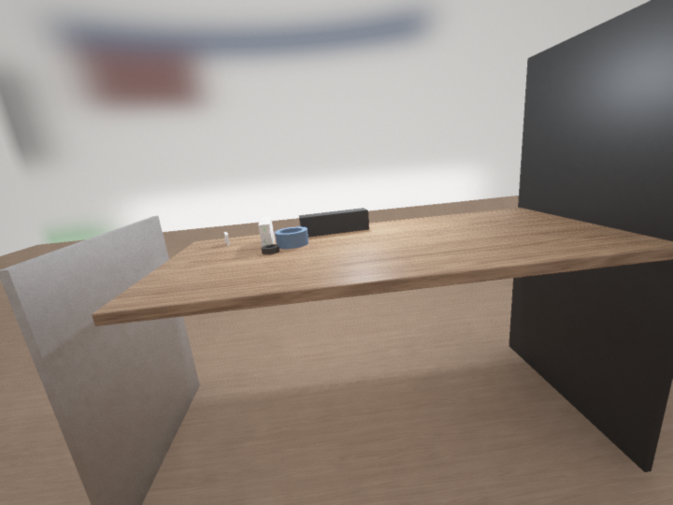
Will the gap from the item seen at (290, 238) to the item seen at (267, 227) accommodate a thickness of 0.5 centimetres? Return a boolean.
True

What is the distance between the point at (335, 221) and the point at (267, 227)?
25.5 centimetres.

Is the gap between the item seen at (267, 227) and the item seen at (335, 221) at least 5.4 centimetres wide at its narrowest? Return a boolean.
True

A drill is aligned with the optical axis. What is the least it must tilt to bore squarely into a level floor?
74 deg.

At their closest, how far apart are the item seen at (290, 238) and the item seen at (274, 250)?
1.4 centimetres.

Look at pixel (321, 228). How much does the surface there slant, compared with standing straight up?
0 deg.

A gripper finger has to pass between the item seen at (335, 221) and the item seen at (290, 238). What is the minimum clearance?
3.0 centimetres.

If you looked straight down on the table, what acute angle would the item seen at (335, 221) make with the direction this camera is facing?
81 deg.

